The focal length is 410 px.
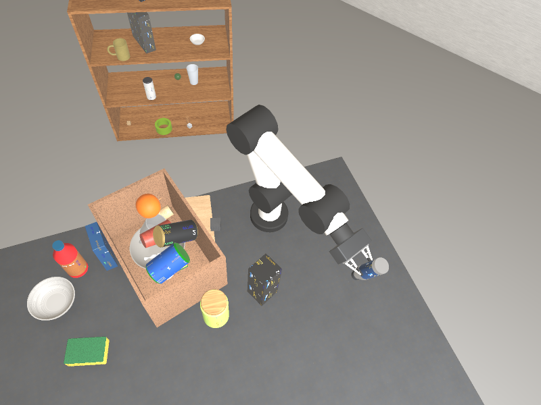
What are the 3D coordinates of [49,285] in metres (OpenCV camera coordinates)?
(-0.712, 0.267, 1.338)

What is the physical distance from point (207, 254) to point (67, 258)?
0.428 meters

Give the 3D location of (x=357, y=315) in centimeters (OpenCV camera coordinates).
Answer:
(28.7, 37.4, 136.8)

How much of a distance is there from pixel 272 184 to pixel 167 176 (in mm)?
341

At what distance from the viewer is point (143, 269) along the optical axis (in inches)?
55.10

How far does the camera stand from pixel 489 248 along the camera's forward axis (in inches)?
94.28

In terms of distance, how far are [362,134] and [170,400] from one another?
2109 millimetres

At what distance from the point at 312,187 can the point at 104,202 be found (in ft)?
2.127

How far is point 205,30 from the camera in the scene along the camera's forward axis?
7.632 feet

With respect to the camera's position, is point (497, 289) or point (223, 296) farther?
point (497, 289)

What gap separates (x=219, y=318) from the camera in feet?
4.048

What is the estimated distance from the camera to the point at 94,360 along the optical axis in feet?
3.967

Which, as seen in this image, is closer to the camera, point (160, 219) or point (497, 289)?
point (160, 219)

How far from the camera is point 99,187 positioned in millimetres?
2446

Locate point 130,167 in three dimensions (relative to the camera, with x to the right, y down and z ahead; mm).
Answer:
(-859, -217, 2538)

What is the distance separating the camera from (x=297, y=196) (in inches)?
48.89

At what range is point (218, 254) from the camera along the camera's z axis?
122.8cm

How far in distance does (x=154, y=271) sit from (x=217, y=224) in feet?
1.122

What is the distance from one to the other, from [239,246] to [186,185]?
1123mm

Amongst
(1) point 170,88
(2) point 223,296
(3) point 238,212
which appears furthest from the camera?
(1) point 170,88

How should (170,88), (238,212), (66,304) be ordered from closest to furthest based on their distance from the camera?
(66,304)
(238,212)
(170,88)

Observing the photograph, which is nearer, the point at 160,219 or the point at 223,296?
the point at 223,296

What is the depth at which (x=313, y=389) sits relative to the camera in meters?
1.240
